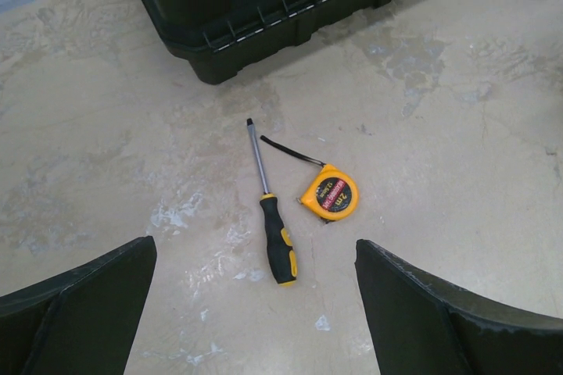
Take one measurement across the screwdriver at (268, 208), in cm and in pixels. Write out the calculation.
True size ≈ 20.1 cm
Opposite edges: (247, 120), (288, 285)
Size in the image = √((288 − 247)² + (285 − 120)²) = 170 px
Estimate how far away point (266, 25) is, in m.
0.318
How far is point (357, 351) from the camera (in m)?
0.372
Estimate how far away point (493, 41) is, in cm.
43.0
